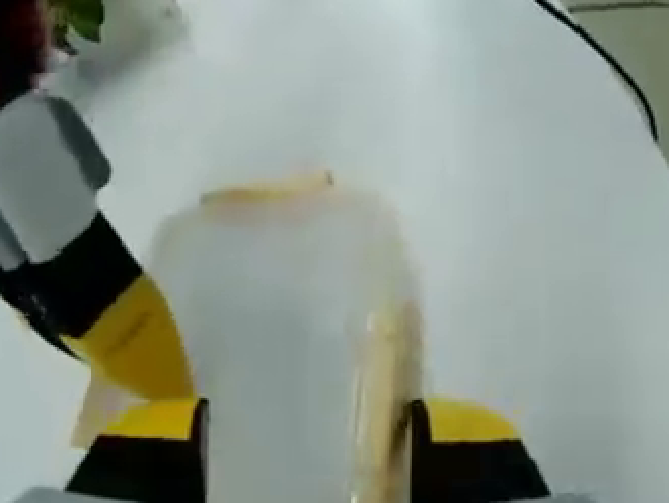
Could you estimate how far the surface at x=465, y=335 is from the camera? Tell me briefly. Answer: About 190 mm.
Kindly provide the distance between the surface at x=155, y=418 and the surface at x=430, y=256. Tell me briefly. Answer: Close to 162 mm.
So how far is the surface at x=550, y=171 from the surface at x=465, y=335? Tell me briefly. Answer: Roughly 109 mm.
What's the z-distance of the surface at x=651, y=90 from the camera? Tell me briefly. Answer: Somewhere near 1156 mm.
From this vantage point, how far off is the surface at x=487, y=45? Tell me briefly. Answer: 295 mm.
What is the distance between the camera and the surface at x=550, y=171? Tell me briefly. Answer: Looks like 220 mm.
